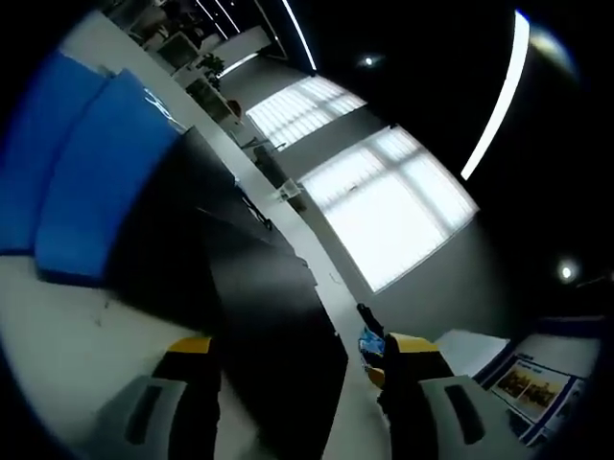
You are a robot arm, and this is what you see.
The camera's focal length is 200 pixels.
A string stretched from point 230,146 to the small blue packet located at 370,340 would measure 81 cm.
From the viewpoint of this photo, the small blue packet located at 370,340 is 57 cm away.
Point 230,146 lies at roughly 63 cm from the camera.
The distance between the camera and point 389,172 comes out to 236 cm.
Point 468,214 has a depth from the camera of 187 cm.
